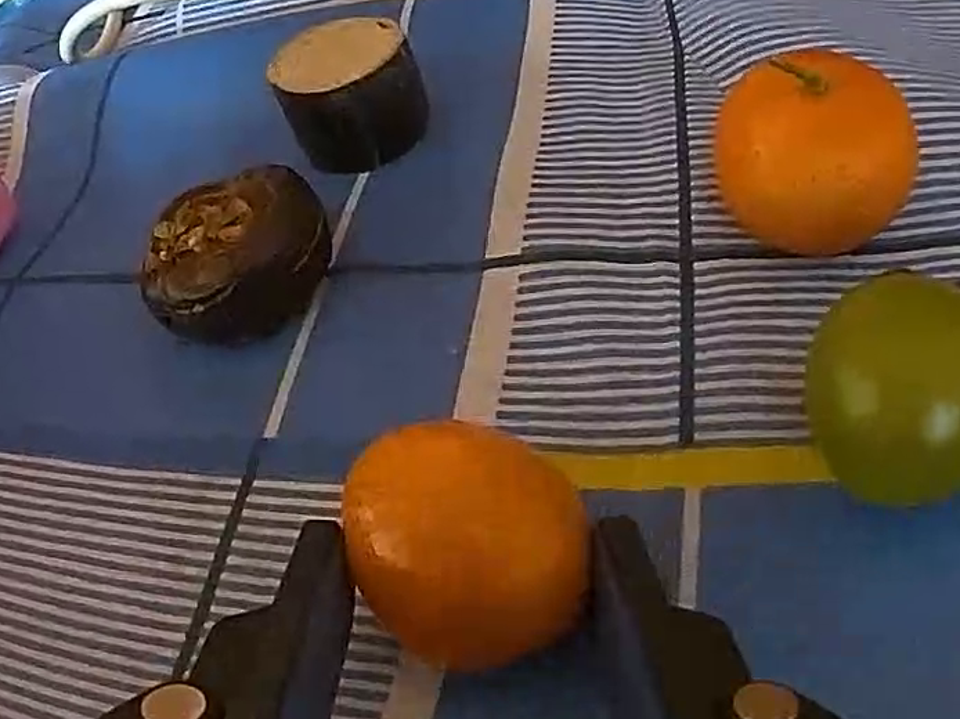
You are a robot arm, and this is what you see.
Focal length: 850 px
estimated width of the orange at (468, 534) (mm): 32
viewer distance to the orange at (468, 534) (mm): 106
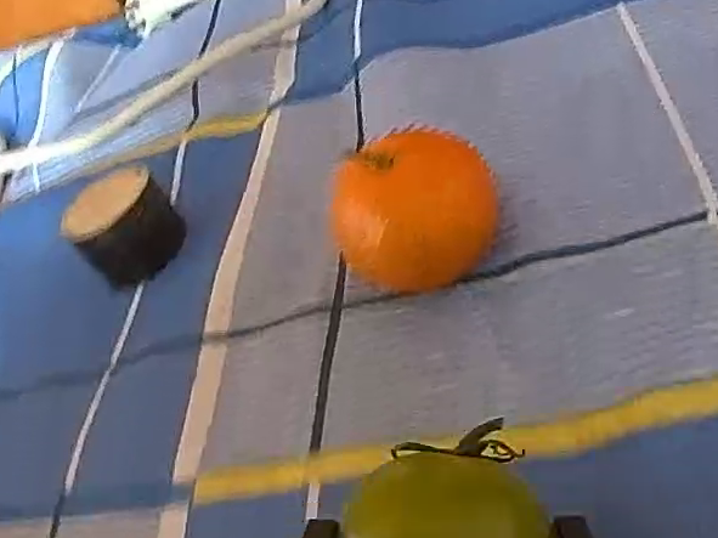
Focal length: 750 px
viewer distance to the orange at (414, 202) (mm): 161
